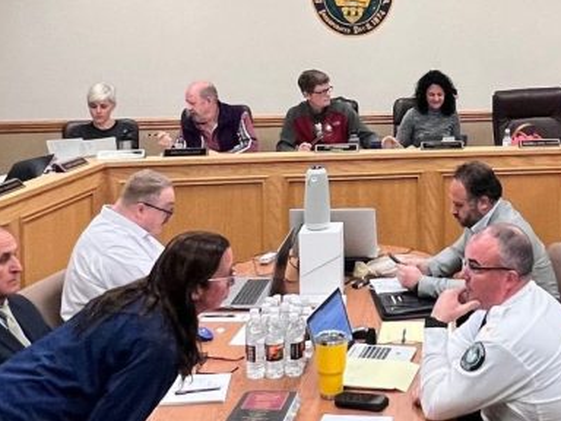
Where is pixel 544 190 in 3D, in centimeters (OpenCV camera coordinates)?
(154, -11, 550)

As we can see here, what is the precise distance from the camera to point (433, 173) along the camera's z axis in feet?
17.9

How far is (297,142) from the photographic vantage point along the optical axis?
6228 mm

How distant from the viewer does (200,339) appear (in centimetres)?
337

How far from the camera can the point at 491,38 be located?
26.2ft

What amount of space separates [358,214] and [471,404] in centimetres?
160

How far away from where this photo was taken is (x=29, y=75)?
808 centimetres

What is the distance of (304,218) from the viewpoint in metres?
3.85

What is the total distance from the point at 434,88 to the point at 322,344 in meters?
4.05

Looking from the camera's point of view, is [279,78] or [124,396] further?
[279,78]

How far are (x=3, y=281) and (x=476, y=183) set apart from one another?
5.67 feet

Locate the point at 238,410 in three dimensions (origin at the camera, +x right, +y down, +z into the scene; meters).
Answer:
(-0.10, 0.53, 2.72)

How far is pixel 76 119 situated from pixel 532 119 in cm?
374

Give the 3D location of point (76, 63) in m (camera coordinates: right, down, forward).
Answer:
(-1.63, -1.20, 8.05)

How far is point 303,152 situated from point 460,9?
10.2ft

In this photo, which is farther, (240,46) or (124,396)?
(240,46)

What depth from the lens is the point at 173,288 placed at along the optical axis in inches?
97.9

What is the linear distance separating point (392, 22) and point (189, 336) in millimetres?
5862

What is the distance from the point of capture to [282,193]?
5.45 meters

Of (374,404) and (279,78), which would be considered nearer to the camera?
(374,404)

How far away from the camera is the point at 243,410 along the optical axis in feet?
8.90
